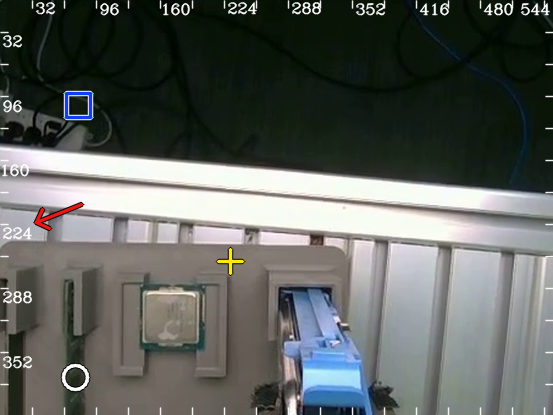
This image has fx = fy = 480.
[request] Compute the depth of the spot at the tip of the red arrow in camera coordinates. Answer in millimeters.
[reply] 292
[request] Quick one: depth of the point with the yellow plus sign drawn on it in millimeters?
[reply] 287
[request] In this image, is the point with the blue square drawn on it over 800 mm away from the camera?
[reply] yes
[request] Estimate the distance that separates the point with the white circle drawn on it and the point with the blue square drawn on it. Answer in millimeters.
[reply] 977
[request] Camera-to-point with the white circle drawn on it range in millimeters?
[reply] 271
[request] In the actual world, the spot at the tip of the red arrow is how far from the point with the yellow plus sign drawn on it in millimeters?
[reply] 120
